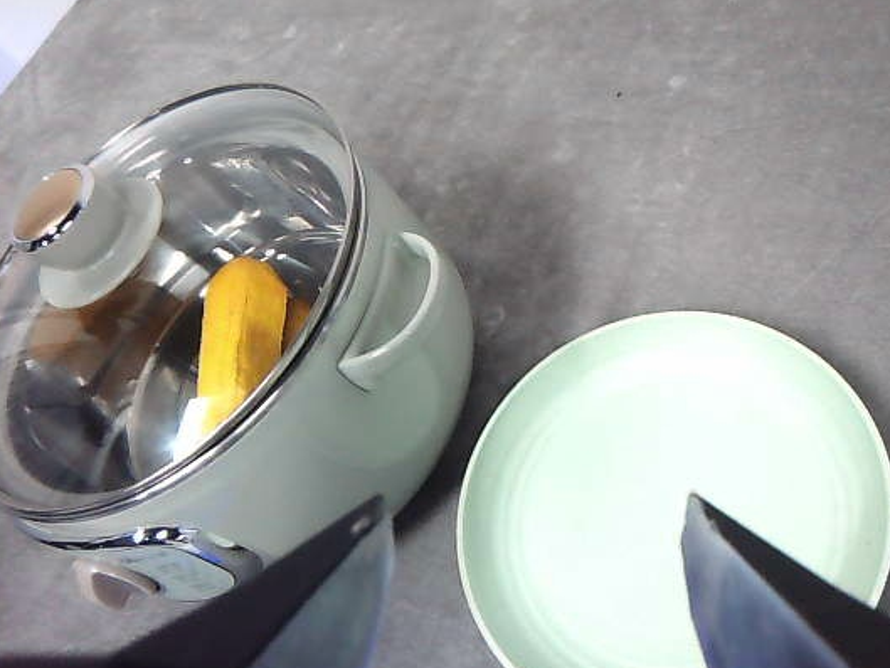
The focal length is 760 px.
closer to the fingers: the lid at (164, 281) or the plate at (656, 408)
plate
